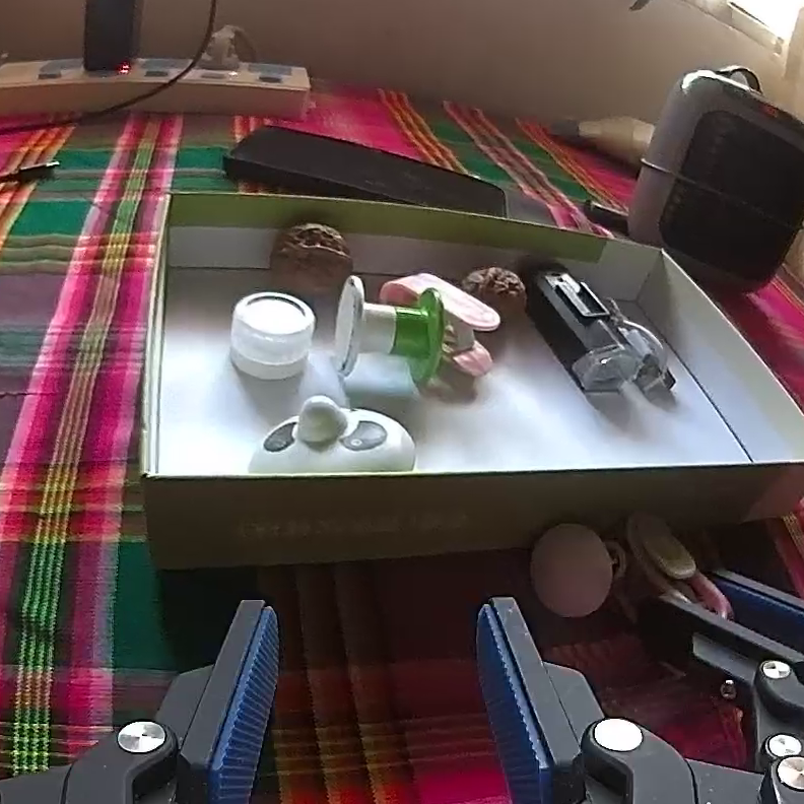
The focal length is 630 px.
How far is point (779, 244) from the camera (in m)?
0.327
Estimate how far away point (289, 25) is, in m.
0.472
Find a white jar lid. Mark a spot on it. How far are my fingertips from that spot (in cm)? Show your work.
Where the fingertips would meet: pixel (373, 620), depth: about 13.1 cm
White jar lid: pixel (270, 336), depth: about 19.5 cm
Ahead = object depth - fingertip depth = 19.5 - 13.1 = 6.4 cm
Right of the fingertips: about -3.3 cm
Down from the fingertips: about -7.3 cm
Distance = sqrt(ahead^2 + right^2 + down^2) = sqrt(6.4^2 + (-3.3)^2 + (-7.3)^2) = 10.3 cm
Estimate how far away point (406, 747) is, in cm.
13.6
